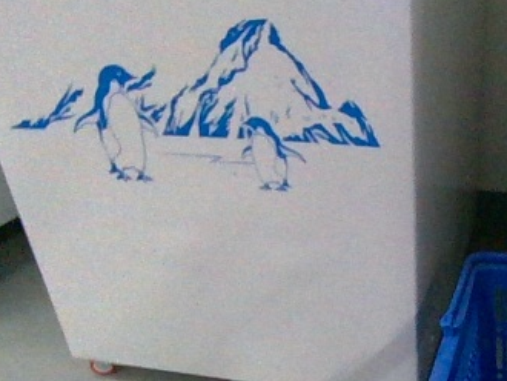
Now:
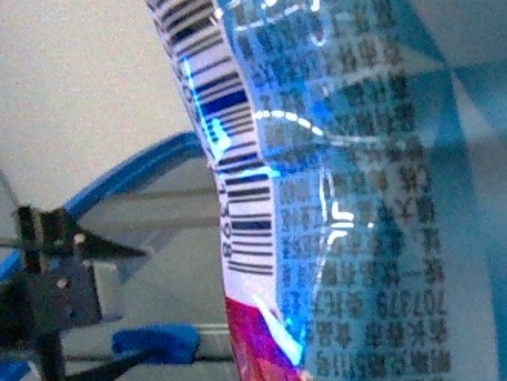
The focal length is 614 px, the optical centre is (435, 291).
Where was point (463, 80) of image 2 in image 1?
out of view
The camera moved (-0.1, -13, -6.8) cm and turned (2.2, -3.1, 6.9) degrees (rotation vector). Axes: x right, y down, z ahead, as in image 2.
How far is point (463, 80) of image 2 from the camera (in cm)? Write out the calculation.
Same point in image 1: out of view, so can't triangulate
Depth by eye: about 5.7 cm
